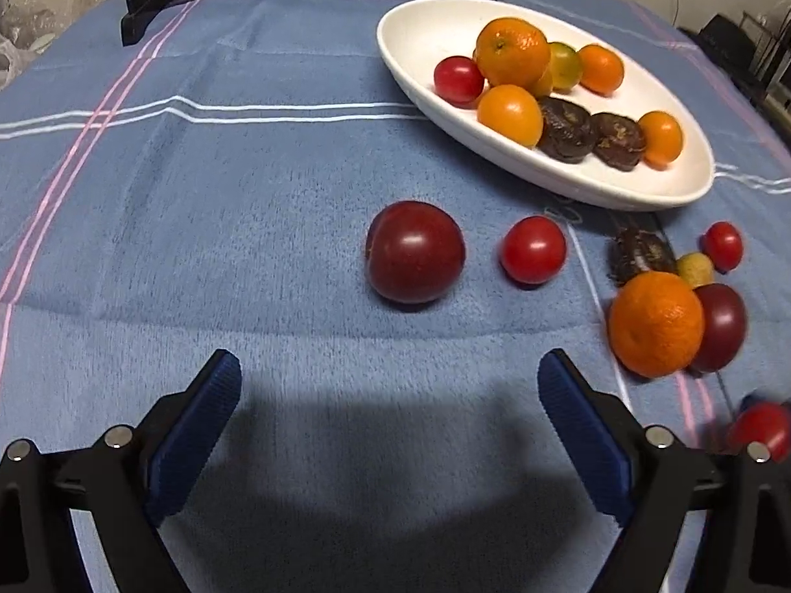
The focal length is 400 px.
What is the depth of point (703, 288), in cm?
14.2
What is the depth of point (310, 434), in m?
0.122
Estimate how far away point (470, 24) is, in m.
0.300
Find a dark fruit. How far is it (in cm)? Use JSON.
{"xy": [413, 244], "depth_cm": 13.5}
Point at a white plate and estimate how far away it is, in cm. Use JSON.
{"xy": [417, 33], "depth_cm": 27.0}
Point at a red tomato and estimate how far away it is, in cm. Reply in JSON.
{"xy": [532, 252], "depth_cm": 15.6}
